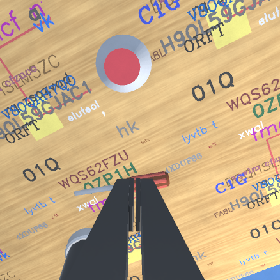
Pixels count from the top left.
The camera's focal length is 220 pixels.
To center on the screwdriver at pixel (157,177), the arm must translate right.
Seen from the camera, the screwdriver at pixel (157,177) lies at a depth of 34 cm.
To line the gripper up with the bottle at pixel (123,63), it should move 1 cm to the left and 4 cm up.
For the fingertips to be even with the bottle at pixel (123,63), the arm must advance 11 cm.
